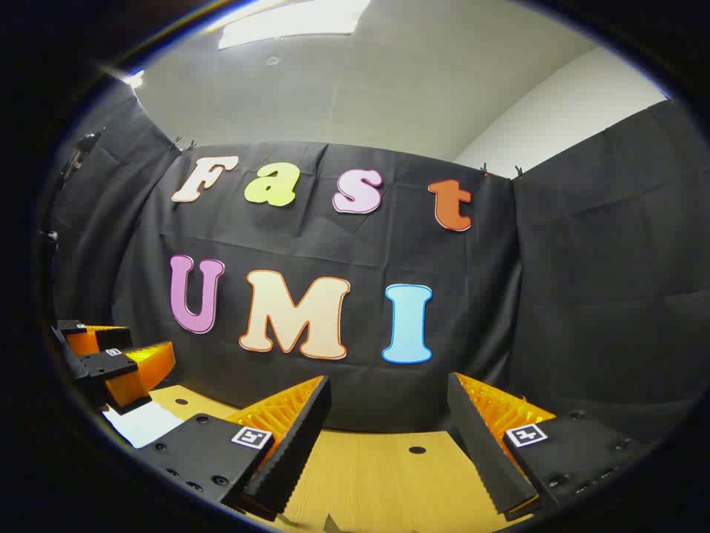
Prompt: Tell which is farther away: pixel [240, 300] or pixel [390, 133].
Response: pixel [390, 133]

Prompt: Which one is closer to the lens, pixel [463, 352] or pixel [484, 158], in this image?
Response: pixel [463, 352]

Prompt: Which of the two, pixel [485, 112] or pixel [188, 300], is further from the camera?
Response: pixel [485, 112]

Prompt: Between pixel [485, 112] and pixel [188, 300], what's the distance? (in cm)
Response: 279.2

Prompt: Quick sanity check: pixel [268, 242] more than 40 cm out from the camera? True or false?
Response: True

